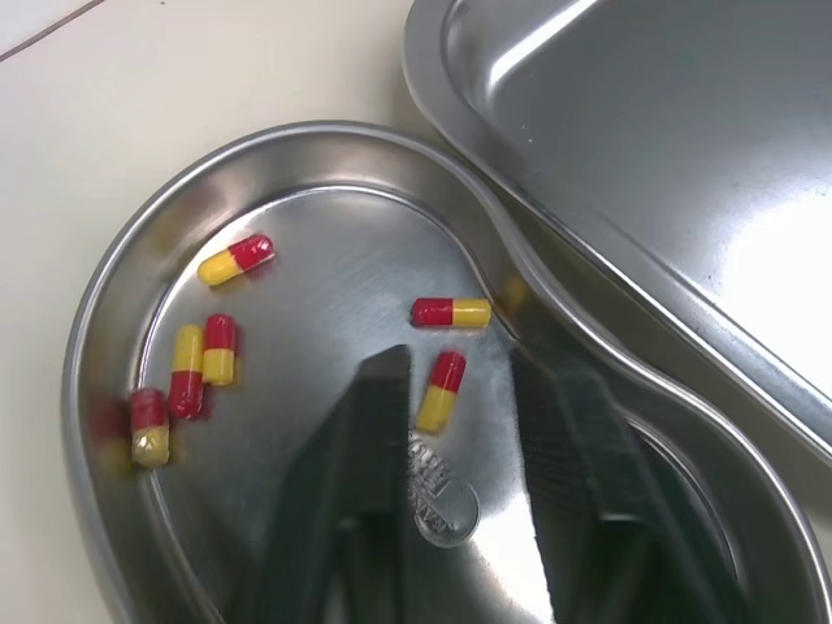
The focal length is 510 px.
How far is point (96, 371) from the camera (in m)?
0.114
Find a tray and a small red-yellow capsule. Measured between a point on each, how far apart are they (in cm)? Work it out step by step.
Tray: at (377, 221), depth ~ 14.1 cm
Small red-yellow capsule: at (247, 254), depth ~ 13.4 cm
Gap across the image ~ 3.5 cm
Depth gap = 14.1 - 13.4 = 0.7 cm
Straight-line distance = sqrt(gap across the image**2 + depth gap**2) = sqrt(3.5**2 + 0.7**2) = 3.6 cm
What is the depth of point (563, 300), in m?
0.114
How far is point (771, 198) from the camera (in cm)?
14.8
